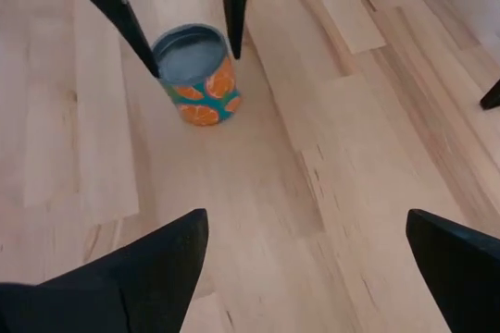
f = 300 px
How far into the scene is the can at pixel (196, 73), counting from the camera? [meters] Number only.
0.238
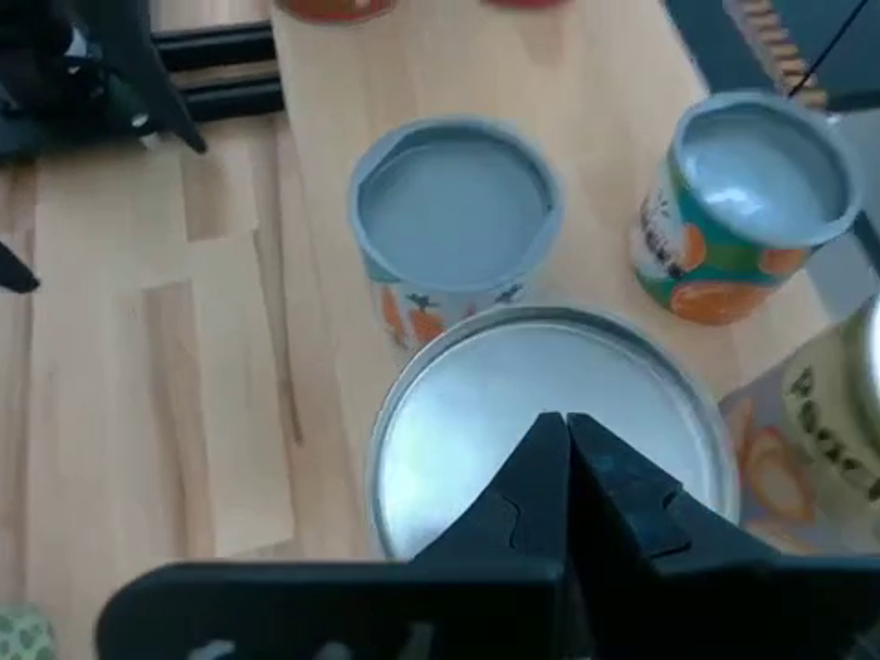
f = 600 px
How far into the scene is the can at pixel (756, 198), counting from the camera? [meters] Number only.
0.201
